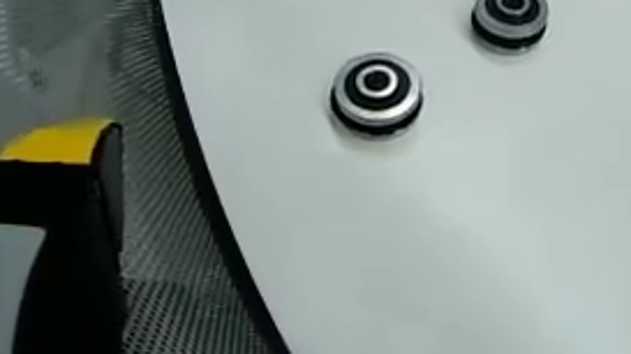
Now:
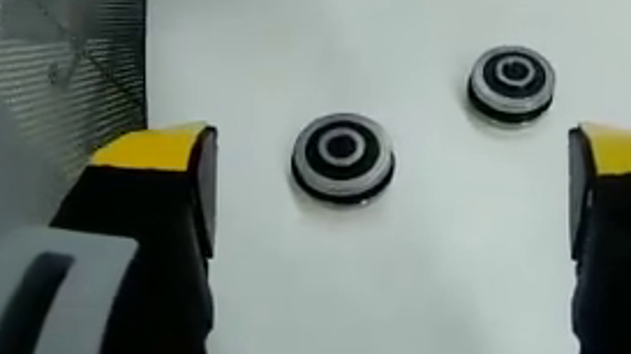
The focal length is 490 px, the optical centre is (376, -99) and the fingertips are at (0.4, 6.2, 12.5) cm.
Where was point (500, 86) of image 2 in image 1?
[501, 16]
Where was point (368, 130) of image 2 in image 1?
[398, 66]
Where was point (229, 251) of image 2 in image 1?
[270, 191]
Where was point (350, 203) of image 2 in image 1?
[386, 133]
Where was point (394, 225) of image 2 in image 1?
[427, 149]
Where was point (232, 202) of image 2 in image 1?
[277, 144]
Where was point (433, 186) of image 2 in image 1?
[453, 111]
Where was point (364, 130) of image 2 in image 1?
[394, 66]
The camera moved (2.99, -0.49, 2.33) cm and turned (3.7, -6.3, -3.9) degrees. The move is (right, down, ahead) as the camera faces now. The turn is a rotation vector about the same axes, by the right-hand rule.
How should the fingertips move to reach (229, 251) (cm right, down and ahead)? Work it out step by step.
Match in image 1: (270, 191)
Lens distortion: too large to triangulate
Depth ≈ 15.5 cm
Right of the camera ≈ -5.9 cm
Down from the camera ≈ 14.2 cm
Offset = (right, down, depth) − fingertips = (-5.9, 14.2, 15.5) − (0.4, 6.2, 12.5) = (-6.3, 8.0, 3.0) cm
Between the fingers? no
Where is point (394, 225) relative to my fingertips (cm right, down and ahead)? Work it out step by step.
Match in image 1: (427, 149)
Lens distortion: significant, but it mostly cancels in the depth
Corrected for the turn = (427, 149) rotated by (-3.7, 6.3, 3.9) degrees = (466, 200)
Shift in x = 466 − 394 = 72 px
Pixels from centre = 466 − 376 = 90 px
Depth = (focal length × move right − pixels from centre × move ahead) / shift = (490 × 2.99 − 90 × 2.33) / 72 = (1465.1 − 209.7) / 72 = 1255.4 / 72 = 17.4 cm
Right of the camera ≈ 0.8 cm
Down from the camera ≈ 13.6 cm
Offset = (right, down, depth) − fingertips = (0.8, 13.6, 17.4) − (0.4, 6.2, 12.5) = (0.4, 7.4, 4.9) cm
Between the fingers? no
